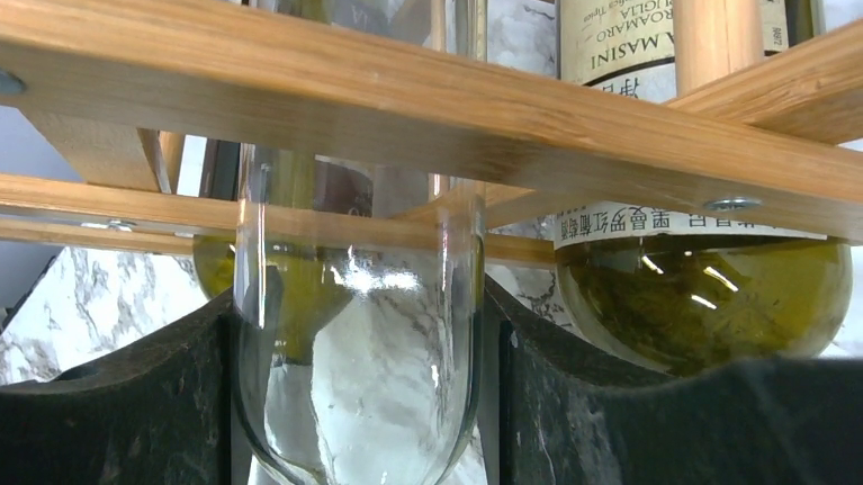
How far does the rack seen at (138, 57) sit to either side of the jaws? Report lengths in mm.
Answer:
Approximately 19 mm to the left.
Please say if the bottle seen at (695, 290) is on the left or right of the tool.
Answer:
That's right.
